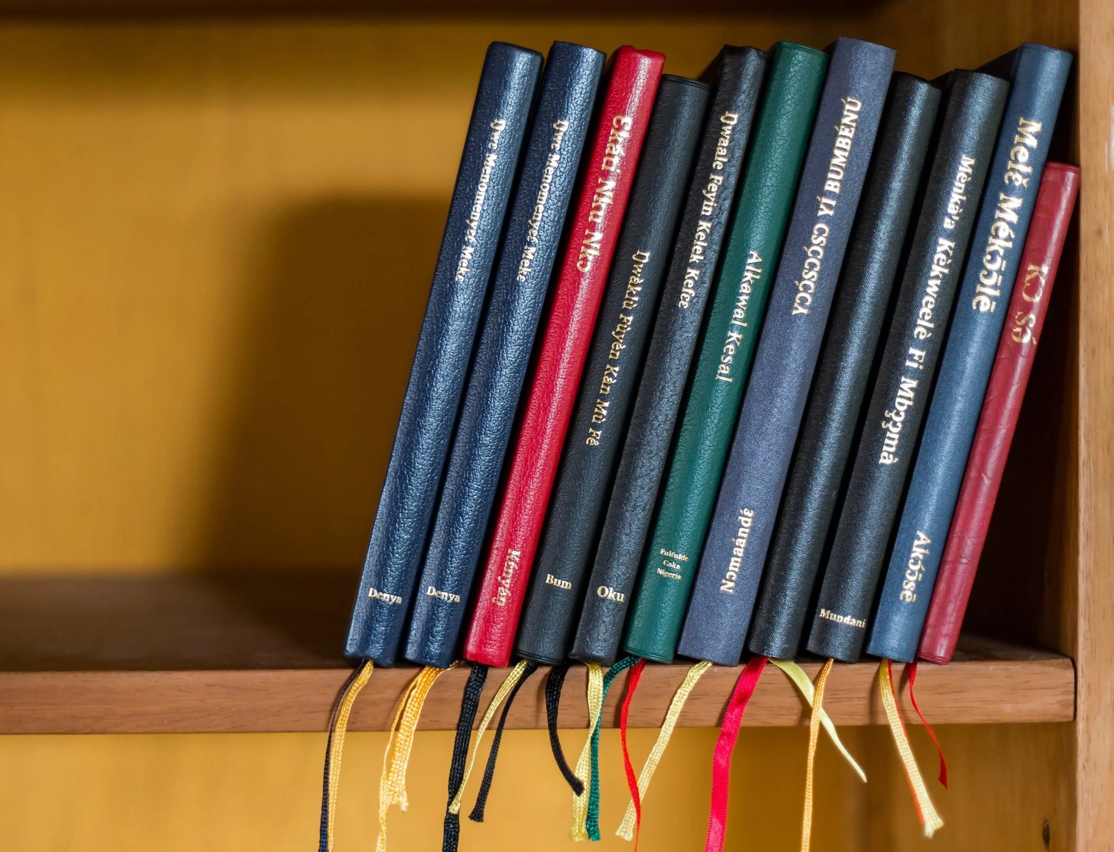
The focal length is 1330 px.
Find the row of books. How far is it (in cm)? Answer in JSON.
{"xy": [720, 355], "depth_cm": 44.5}
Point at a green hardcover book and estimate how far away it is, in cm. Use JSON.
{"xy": [729, 348], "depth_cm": 44.5}
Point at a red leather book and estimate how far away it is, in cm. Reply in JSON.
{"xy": [563, 350], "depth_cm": 44.4}
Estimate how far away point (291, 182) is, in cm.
60.5
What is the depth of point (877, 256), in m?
0.45
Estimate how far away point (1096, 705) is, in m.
0.45
